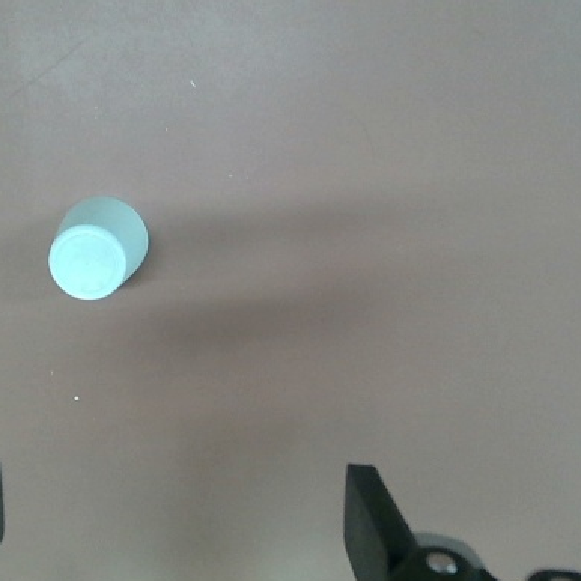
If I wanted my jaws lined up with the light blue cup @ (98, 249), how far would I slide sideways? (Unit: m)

0.07 metres left

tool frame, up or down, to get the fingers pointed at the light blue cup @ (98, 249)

up

